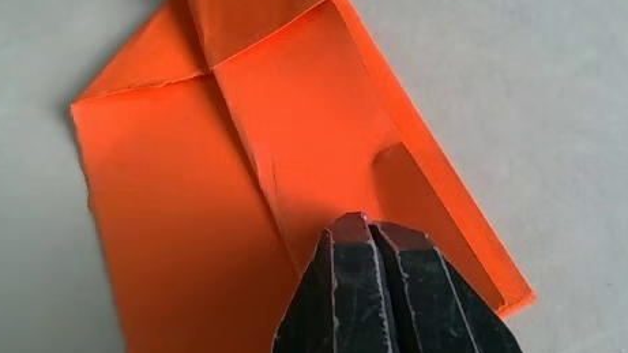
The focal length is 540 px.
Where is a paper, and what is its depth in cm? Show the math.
Pixel: (251, 119)
Edges: (109, 268), (401, 87)
Size in the image = √((401 − 109)² + (268 − 87)²) = 344 px
Real size ≈ 7.3 cm
Depth = focal length × real size ÷ size in the image = 540 × 7.3 ÷ 344 = 11.5 cm
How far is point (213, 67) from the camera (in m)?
0.124
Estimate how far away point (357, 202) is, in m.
0.110
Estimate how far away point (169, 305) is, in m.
0.094
